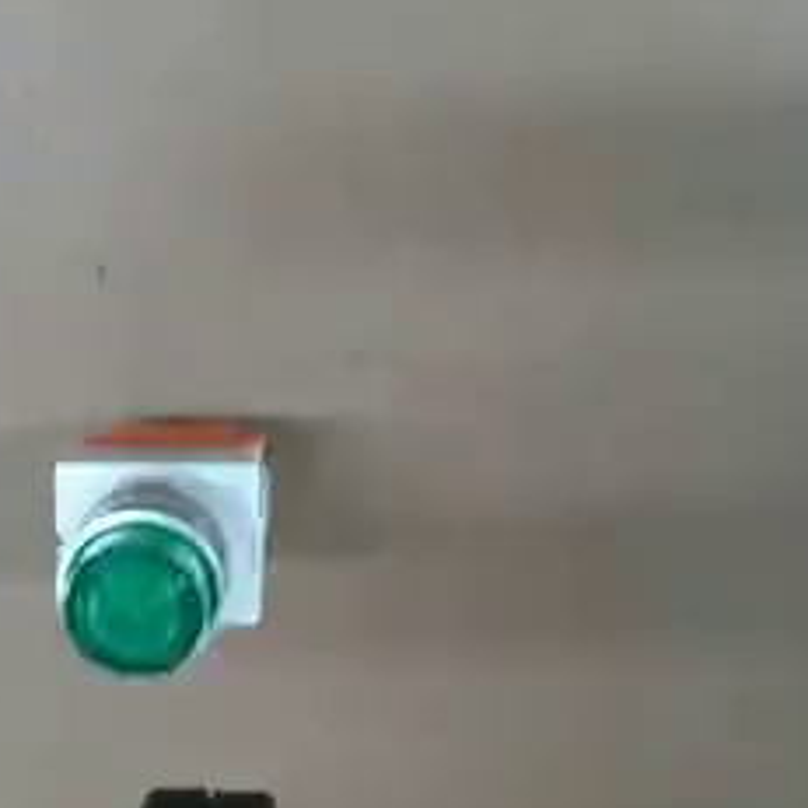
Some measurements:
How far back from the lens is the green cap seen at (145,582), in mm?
Roughly 213 millimeters
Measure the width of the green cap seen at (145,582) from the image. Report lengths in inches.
Roughly 1.0 inches
